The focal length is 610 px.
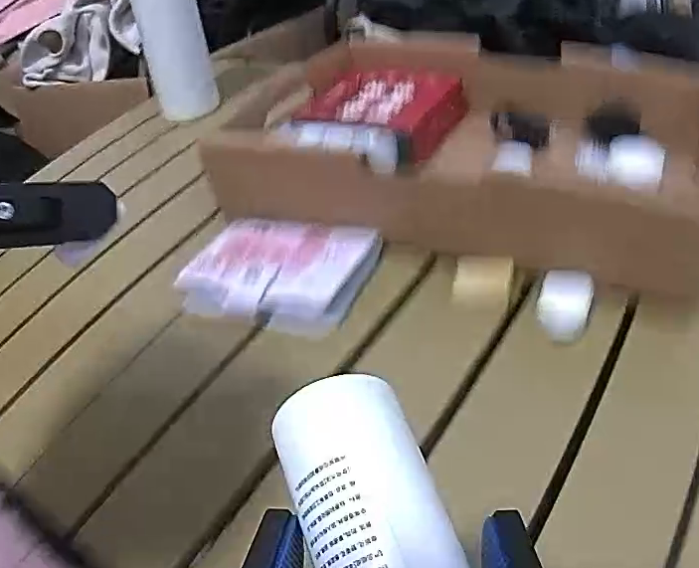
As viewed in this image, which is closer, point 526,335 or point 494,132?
point 526,335

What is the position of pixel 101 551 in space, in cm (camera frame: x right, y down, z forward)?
(-11.3, 11.5, 23.8)

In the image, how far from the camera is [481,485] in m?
0.24

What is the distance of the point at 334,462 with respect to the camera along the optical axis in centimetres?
11.0

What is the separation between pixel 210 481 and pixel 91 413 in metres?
0.09

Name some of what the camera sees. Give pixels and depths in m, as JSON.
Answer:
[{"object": "white pump bottle", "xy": [379, 519], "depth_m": 0.102}]

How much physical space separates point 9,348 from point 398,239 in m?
0.27

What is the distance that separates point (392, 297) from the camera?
0.34m

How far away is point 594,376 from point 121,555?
0.772 feet

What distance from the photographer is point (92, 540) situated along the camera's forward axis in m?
0.24

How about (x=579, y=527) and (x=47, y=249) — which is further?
(x=47, y=249)

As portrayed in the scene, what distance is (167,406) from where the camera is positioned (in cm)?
30.1

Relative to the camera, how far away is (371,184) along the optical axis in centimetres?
34.4

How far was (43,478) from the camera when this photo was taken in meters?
0.28

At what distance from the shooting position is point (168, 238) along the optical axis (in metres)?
0.43

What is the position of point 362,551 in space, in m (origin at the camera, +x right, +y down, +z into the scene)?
(0.002, 0.046, 0.099)

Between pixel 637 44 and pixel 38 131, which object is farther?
pixel 38 131

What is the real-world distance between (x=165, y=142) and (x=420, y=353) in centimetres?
38.8
